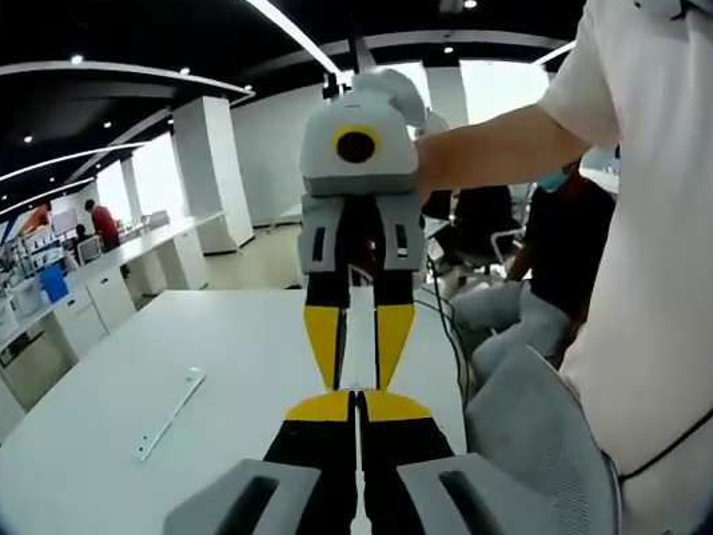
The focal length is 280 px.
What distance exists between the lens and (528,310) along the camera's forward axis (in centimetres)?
90.2

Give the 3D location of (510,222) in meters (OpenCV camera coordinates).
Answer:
(1.100, -0.314, 1.776)

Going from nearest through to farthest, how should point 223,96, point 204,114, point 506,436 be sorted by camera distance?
point 506,436 < point 204,114 < point 223,96

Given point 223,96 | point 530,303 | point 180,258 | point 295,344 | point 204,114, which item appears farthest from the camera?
point 223,96

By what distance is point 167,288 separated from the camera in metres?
2.909

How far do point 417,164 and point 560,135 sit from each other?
0.221 meters

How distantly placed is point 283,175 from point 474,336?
4493 mm

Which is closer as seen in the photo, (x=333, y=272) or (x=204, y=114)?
(x=333, y=272)

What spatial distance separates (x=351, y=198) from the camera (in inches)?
7.60

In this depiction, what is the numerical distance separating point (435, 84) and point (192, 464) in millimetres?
5086

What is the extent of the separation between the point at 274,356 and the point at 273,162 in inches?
184.96

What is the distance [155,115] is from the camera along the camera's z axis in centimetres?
363.6

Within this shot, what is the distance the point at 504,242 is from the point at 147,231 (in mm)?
5027

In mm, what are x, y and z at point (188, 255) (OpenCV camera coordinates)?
(-1946, -125, 2863)

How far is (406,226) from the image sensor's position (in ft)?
0.589

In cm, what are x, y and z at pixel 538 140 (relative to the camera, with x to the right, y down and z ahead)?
(20.2, -13.8, 24.0)

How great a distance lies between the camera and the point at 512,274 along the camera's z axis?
1106 millimetres

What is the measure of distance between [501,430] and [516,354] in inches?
4.70

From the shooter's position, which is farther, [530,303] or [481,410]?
[530,303]

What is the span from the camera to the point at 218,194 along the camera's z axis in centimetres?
387.9

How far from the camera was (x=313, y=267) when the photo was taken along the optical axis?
0.169m

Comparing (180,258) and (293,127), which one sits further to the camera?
(293,127)

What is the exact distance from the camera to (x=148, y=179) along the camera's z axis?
174.35 inches
